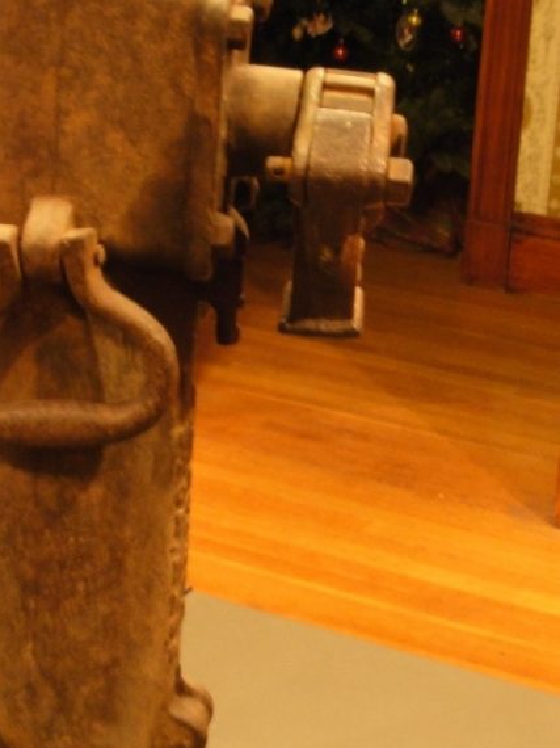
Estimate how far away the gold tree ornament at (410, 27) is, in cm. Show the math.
Endpoints: (415, 9), (402, 51)
Real size ≈ 14.6 cm
Apparent size = √((415 − 402)² + (51 − 9)²) = 44 px
Focal length ≈ 1610 px
Distance from the camera = focal length × real size / apparent size = 1610 × 14.6 / 44 = 534.2 cm
